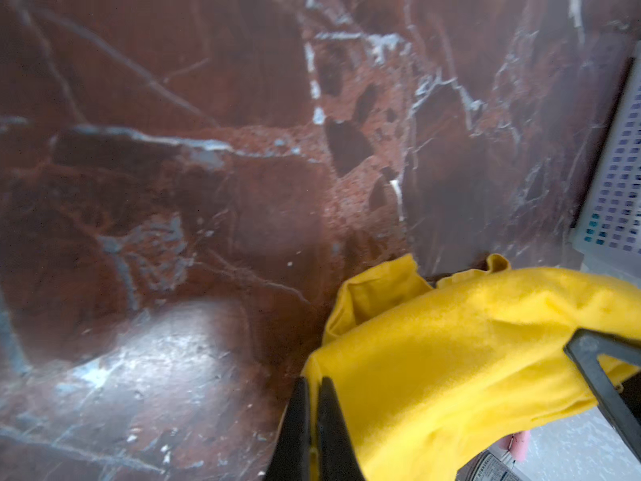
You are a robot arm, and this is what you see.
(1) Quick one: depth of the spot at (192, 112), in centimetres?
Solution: Roughly 8.8 cm from the viewpoint.
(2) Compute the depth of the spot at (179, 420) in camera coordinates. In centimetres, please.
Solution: 11.3 cm or so.
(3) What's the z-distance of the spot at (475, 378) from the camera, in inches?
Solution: 5.0 in, roughly.
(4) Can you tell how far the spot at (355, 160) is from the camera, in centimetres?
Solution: Roughly 13.3 cm.
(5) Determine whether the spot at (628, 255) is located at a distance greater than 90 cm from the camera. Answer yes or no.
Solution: no
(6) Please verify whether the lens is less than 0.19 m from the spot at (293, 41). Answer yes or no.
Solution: yes
